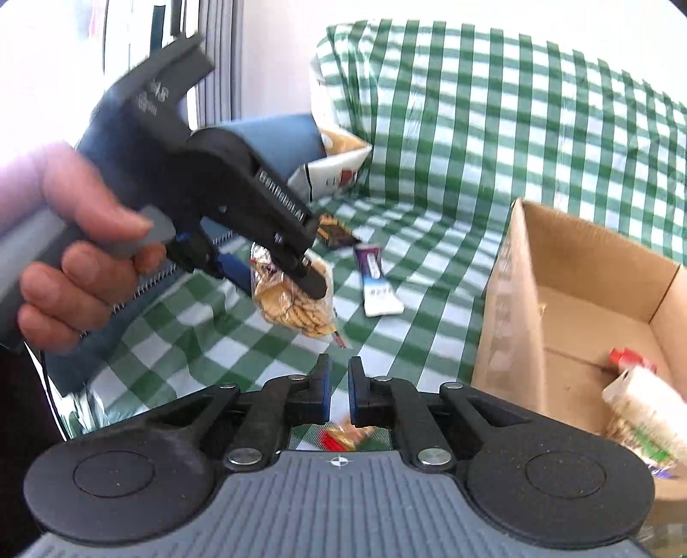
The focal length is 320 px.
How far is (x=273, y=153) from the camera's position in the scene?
1.469ft

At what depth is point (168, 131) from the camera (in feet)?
0.369

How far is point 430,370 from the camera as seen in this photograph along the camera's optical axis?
0.286m

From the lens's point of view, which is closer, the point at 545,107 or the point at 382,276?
the point at 382,276

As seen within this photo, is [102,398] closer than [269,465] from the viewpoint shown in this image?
No

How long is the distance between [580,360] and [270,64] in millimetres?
1044

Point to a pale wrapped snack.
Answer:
[644, 404]

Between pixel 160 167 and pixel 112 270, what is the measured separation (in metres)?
0.051

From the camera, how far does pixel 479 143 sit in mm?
507

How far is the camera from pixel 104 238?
0.100m

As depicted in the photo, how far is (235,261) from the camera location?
22.9 centimetres

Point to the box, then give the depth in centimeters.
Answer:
(571, 266), 34.0 centimeters

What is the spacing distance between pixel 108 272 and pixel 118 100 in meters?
0.072

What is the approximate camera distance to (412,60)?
514 millimetres

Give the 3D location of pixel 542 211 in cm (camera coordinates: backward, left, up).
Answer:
(-32.5, -24.5, 9.3)

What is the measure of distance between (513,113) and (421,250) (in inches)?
13.83

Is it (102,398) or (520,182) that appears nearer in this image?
(102,398)

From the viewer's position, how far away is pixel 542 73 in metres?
0.428

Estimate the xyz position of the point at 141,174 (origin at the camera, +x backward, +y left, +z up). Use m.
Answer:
(-0.121, 0.092, 0.053)
